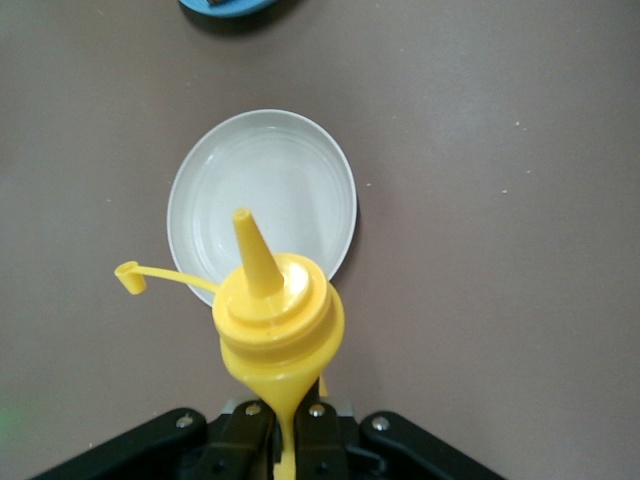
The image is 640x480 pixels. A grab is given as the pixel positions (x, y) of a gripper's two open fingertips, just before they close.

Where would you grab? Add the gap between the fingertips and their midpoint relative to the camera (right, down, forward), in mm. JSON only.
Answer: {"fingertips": [[150, 310], [155, 247]], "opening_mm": 38, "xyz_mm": [-102, 22, 231]}

